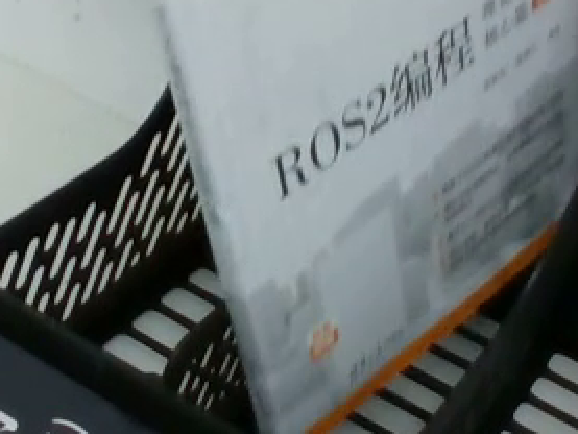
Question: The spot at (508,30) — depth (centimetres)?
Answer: It's 49.1 centimetres away.

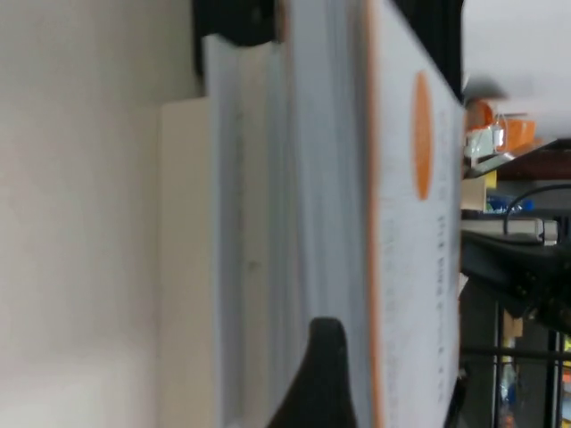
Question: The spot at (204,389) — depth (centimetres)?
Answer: It's 23.5 centimetres away.

